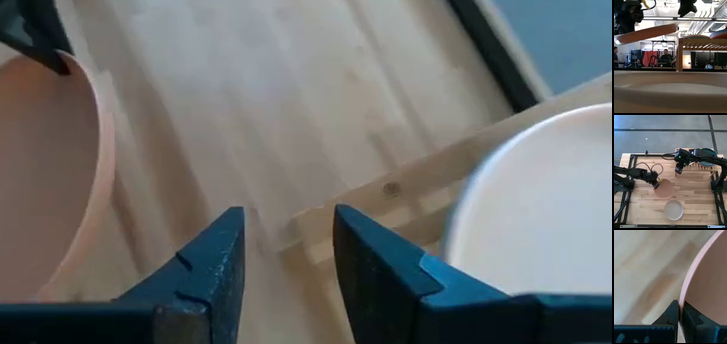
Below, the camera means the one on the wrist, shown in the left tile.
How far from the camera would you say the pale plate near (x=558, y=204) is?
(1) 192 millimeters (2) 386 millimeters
1
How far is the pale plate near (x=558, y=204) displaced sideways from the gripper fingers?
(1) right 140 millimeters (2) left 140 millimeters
1
